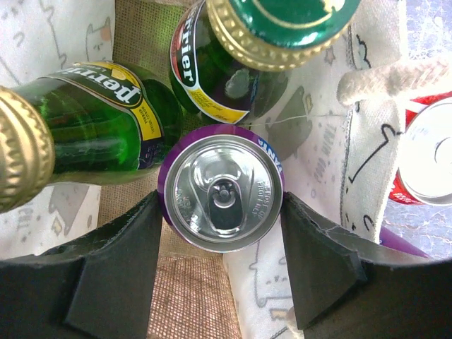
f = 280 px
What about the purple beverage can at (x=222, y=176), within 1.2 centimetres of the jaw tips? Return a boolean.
false

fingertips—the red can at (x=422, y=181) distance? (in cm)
approximately 10.1 centimetres

